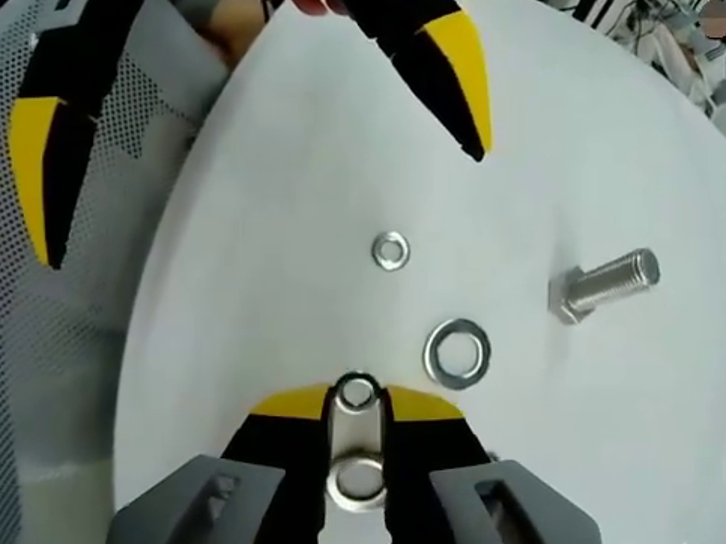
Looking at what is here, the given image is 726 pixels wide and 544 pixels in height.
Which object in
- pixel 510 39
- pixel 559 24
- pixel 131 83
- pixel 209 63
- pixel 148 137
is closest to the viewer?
pixel 131 83

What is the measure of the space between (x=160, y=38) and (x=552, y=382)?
1.053ft

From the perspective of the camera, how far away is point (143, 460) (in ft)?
0.400

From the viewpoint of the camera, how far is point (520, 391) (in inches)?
5.79

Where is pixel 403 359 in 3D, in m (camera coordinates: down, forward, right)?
(0.042, 0.148, 0.020)

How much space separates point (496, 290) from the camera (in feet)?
0.525

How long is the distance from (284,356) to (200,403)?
5.1 cm

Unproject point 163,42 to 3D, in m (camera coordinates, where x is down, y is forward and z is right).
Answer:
(-0.149, 0.138, -0.131)

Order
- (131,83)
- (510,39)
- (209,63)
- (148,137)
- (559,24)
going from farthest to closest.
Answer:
(559,24) > (510,39) > (209,63) > (148,137) > (131,83)

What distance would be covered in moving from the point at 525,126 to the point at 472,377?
0.572ft

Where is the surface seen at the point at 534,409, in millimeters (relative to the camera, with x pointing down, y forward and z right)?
(76, 145, 94)

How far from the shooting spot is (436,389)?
0.145 m

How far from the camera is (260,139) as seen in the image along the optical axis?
0.173 metres

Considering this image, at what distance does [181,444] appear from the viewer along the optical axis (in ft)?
0.419

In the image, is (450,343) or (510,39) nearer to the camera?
(450,343)

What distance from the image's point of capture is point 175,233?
6.11 inches

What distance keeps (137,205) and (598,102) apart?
40.0cm

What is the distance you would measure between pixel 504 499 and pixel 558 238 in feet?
0.547

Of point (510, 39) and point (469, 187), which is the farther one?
point (510, 39)

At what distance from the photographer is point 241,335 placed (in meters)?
0.145

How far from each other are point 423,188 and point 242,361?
13.1cm

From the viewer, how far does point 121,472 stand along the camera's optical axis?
0.117m
